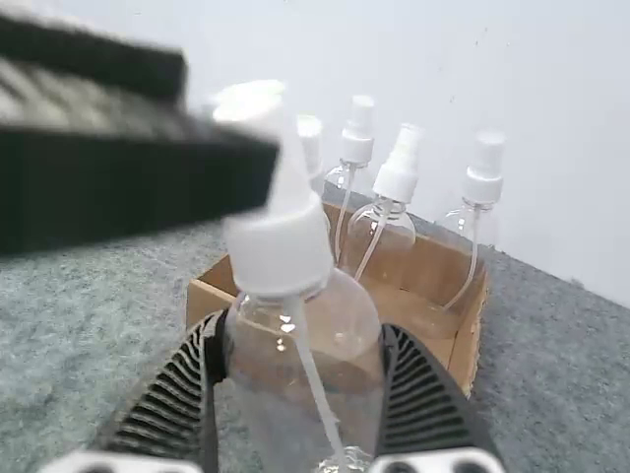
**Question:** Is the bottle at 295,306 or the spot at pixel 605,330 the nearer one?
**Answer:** bottle at 295,306

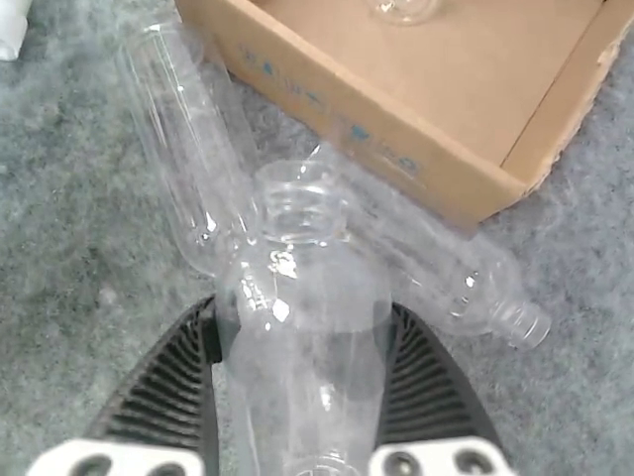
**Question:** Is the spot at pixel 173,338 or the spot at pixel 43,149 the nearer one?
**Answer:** spot at pixel 173,338

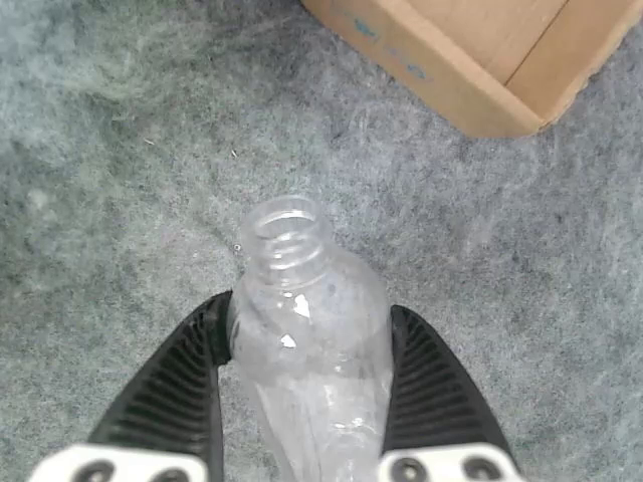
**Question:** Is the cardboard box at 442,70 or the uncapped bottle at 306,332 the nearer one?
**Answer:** uncapped bottle

